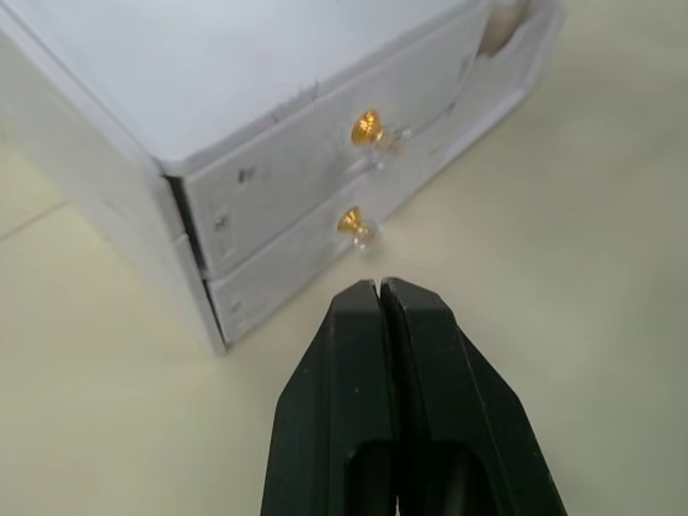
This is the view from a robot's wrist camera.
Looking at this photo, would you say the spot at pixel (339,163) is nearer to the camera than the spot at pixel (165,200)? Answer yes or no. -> no
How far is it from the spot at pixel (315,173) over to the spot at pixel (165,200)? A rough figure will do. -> approximately 7 cm
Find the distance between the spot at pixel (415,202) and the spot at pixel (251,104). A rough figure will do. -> approximately 16 cm
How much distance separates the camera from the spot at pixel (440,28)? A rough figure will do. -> approximately 21 cm
